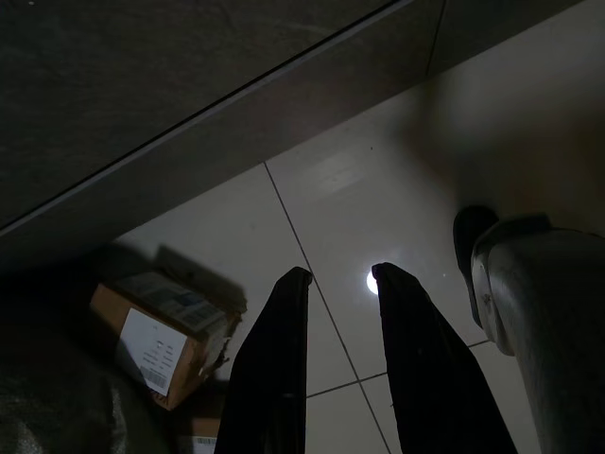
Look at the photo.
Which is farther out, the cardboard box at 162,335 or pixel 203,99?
The cardboard box at 162,335 sits farther back.
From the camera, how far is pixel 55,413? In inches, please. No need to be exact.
It's about 18 inches away.
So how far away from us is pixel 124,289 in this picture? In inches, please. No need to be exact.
Its depth is about 24 inches.
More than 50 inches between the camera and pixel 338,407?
No
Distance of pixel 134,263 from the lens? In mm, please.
Looks like 791 millimetres.
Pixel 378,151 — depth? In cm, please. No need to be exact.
The depth is 65 centimetres.
